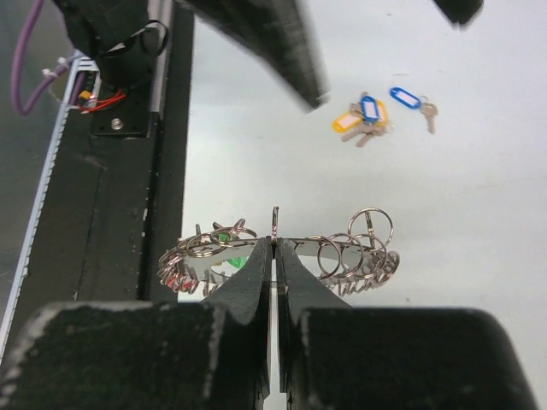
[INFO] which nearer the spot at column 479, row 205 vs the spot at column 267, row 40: The spot at column 267, row 40
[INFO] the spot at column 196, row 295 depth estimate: 35.5 cm
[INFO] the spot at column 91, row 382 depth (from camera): 3.0 cm
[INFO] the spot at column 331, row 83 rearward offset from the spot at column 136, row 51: 7.9 cm
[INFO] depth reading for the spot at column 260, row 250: 12.4 cm
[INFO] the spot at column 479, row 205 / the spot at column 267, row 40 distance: 39.8 cm
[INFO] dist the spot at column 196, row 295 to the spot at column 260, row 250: 25.6 cm
